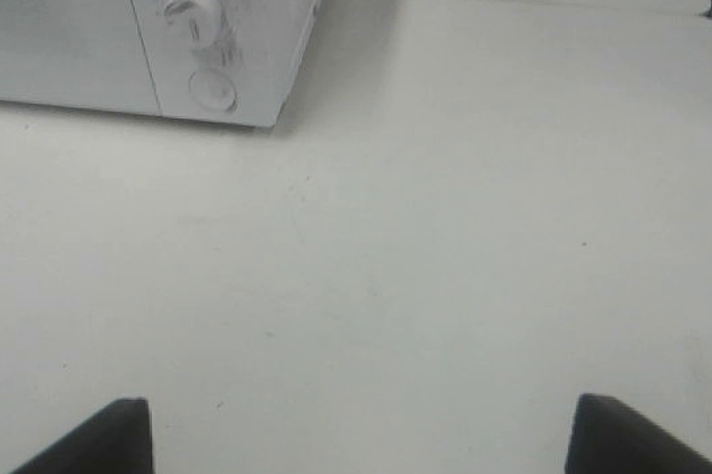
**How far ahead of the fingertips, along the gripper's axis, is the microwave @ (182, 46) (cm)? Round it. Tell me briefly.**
About 41 centimeters along the axis.

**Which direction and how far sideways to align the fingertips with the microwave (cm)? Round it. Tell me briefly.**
Looks like 12 centimeters to the left.

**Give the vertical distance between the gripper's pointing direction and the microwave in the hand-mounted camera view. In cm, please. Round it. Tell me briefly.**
Roughly 5 centimeters up.

